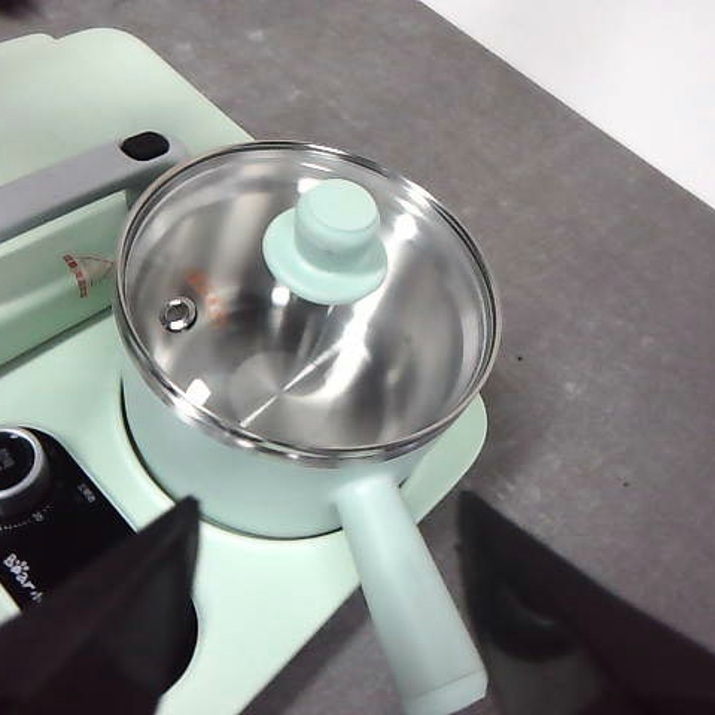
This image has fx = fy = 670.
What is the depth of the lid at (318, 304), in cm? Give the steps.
Real size ≈ 15.5 cm
Edge pixels: (118, 256), (496, 348)
Size in pixels = √((496 − 118)² + (348 − 256)²) = 389 px
Depth = focal length × real size ÷ size in pixels = 670 × 15.5 ÷ 389 = 26.7 cm
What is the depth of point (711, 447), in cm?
45.7
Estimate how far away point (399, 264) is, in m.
0.313
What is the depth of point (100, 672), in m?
0.082
